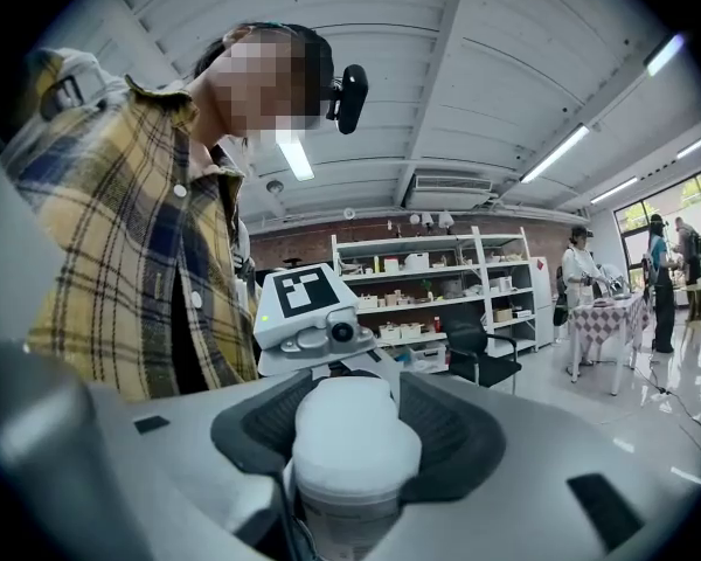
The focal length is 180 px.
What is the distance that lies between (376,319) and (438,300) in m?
0.913

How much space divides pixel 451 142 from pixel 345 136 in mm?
1305

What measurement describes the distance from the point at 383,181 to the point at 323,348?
2913mm

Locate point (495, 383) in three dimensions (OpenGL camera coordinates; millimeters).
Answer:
(1060, -756, -947)

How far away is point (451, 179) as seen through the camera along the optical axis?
2.076 m

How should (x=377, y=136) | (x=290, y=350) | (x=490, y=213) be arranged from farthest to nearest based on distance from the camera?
(x=490, y=213)
(x=377, y=136)
(x=290, y=350)

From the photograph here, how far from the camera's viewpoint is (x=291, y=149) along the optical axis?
1.375m

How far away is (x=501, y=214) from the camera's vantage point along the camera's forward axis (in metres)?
2.580

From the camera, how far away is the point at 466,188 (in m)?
2.115

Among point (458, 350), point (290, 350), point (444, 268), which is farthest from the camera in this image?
point (444, 268)

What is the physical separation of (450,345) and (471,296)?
110.3 centimetres

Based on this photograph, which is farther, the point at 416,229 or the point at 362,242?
the point at 416,229

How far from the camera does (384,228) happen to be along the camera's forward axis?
2.927m

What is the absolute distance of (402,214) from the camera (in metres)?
2.838

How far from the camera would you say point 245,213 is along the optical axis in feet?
9.481

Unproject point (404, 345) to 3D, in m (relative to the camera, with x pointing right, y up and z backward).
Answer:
(0.722, -0.867, -2.214)

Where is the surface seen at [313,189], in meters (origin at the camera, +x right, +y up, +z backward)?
(-0.586, 1.425, -2.597)

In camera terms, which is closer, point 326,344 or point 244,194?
point 326,344

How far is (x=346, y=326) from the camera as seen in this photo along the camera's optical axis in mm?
154

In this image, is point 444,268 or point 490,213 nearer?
point 444,268

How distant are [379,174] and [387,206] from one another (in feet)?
2.870

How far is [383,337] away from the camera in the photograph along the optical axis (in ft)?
7.060

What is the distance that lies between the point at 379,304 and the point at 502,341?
2.044 metres
